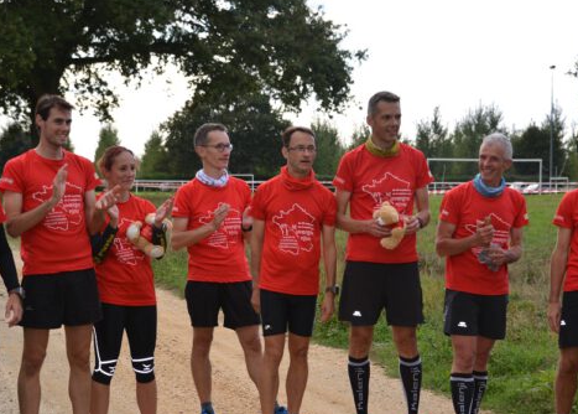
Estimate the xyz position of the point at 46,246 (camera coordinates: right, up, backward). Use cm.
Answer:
(-166, -27, -635)

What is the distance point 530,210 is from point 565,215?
105ft

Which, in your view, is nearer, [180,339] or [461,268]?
[461,268]

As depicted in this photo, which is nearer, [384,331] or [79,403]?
[79,403]

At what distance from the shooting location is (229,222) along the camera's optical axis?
292 inches

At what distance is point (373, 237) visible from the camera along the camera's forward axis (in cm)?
715

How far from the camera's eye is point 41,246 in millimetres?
6343

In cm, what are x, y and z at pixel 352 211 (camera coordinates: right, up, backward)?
(50, -3, -740)

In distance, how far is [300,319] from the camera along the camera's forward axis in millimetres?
7279

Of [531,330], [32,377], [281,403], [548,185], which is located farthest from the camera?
[548,185]

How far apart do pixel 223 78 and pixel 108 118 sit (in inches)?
234

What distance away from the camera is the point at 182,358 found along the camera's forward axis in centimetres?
1114

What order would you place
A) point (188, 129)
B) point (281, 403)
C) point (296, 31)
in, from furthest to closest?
point (188, 129) > point (296, 31) > point (281, 403)

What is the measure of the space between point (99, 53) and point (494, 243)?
2738 centimetres

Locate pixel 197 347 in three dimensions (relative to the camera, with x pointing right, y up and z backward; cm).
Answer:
(-75, -116, -761)

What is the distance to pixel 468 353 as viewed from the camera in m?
7.06

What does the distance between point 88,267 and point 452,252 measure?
9.01 ft

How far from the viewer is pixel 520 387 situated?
8.84 meters

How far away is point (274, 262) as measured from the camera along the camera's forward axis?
7.30 m

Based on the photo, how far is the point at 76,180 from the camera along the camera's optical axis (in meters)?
6.51

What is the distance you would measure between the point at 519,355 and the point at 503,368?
29cm

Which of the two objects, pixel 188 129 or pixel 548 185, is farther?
pixel 188 129

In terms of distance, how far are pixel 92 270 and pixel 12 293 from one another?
1.96 ft
